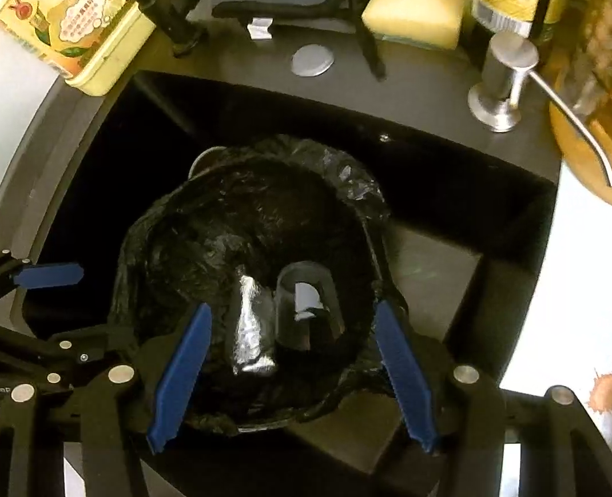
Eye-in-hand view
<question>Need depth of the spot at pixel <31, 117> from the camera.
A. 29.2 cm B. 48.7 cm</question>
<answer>A</answer>
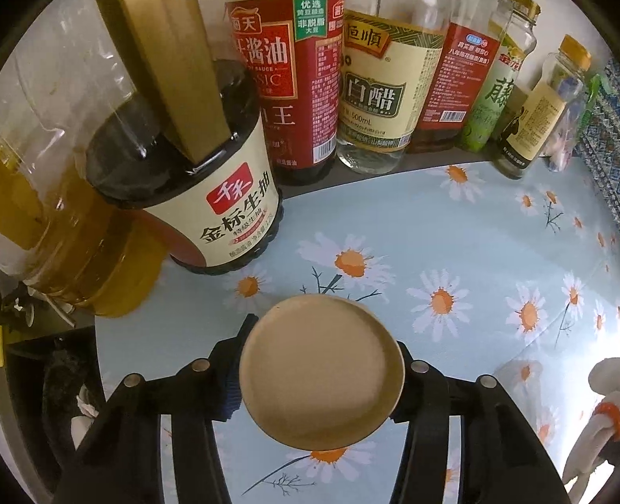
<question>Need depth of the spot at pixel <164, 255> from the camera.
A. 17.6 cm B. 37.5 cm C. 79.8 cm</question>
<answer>A</answer>
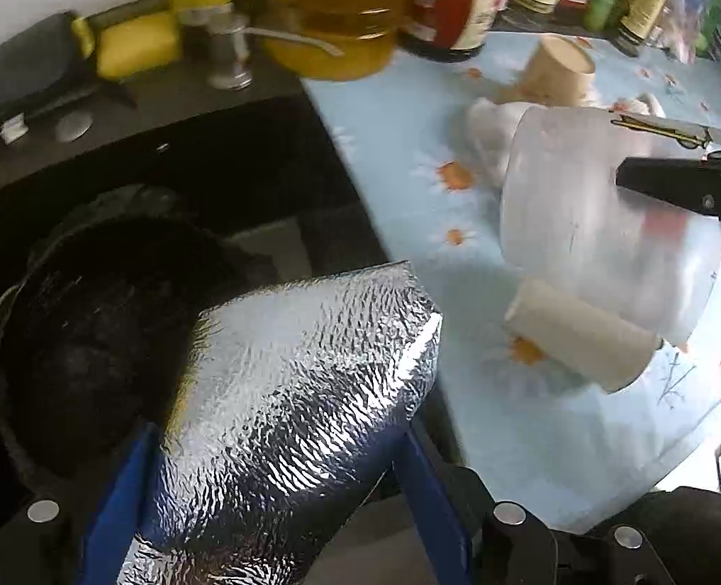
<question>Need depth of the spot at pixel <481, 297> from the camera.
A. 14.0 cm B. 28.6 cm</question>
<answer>B</answer>
